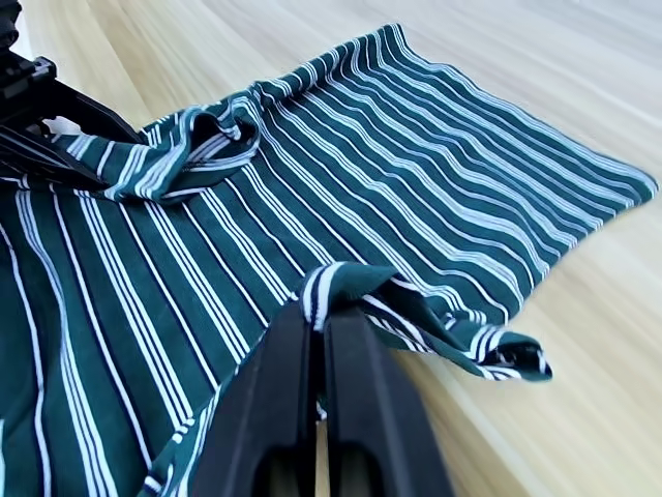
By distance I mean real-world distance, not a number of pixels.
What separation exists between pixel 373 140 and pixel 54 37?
1.405ft

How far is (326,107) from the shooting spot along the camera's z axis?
0.285 m

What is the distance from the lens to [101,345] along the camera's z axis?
17.2 centimetres

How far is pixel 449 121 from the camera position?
0.884ft

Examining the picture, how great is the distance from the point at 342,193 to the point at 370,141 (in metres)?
0.062

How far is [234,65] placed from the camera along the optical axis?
1.090 ft

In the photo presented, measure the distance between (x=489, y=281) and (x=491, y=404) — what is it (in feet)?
0.218

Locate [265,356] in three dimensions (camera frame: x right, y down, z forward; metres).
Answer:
(-0.015, 0.020, 0.069)

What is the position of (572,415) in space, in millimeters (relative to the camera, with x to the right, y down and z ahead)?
(118, 73, 154)

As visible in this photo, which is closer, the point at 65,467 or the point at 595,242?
the point at 65,467

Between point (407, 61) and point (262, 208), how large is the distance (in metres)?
0.236

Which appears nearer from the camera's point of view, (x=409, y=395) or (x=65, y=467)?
(x=409, y=395)

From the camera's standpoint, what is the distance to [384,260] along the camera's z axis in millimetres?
194

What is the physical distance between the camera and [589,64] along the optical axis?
1.023ft

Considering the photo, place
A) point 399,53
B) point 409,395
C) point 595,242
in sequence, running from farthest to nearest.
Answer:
1. point 399,53
2. point 595,242
3. point 409,395

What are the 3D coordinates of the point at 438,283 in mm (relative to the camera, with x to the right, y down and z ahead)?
(62, 10, 183)

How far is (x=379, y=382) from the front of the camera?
0.209 ft

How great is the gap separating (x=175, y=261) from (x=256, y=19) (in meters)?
0.363

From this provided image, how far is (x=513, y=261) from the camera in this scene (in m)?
0.190

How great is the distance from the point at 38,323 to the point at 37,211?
8.5cm

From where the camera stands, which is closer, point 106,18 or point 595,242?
point 595,242

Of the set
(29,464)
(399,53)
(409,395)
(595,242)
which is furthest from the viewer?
(399,53)

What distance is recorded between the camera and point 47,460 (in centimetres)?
14.3
